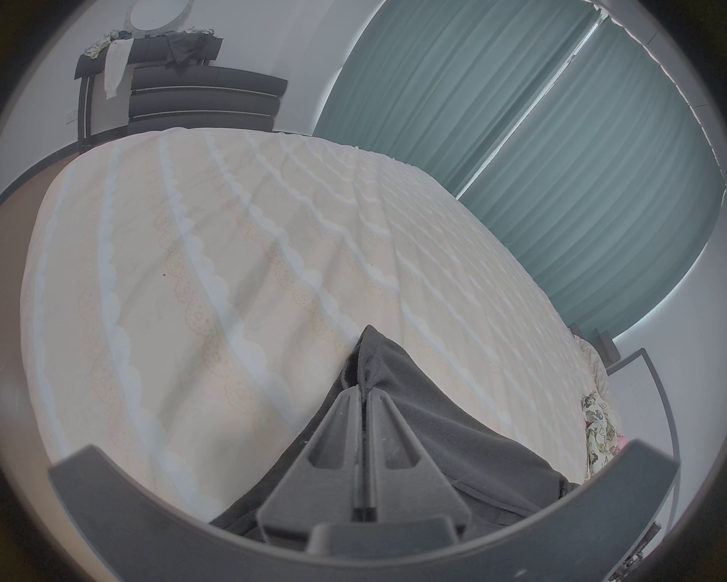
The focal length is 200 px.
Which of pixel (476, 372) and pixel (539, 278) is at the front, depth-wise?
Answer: pixel (476, 372)
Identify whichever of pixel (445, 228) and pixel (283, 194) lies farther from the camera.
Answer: pixel (445, 228)
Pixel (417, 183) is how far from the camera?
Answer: around 0.688 meters
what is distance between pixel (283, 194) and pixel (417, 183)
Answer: around 0.622 meters
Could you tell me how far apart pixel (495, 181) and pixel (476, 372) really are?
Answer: around 1.453 meters
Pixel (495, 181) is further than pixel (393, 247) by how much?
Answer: around 0.820 meters
